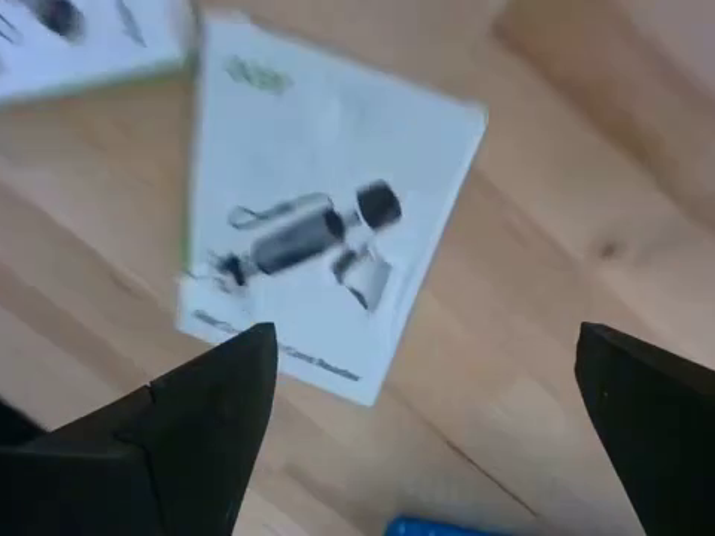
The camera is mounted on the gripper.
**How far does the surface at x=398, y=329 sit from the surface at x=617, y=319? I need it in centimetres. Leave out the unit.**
7.9

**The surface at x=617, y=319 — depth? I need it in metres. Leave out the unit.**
0.161

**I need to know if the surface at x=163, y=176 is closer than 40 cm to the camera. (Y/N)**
Y.

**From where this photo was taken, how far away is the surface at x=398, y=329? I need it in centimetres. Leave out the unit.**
19.0

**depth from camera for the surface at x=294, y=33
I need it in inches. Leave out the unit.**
6.0

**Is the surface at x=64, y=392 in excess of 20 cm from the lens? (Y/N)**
Y.

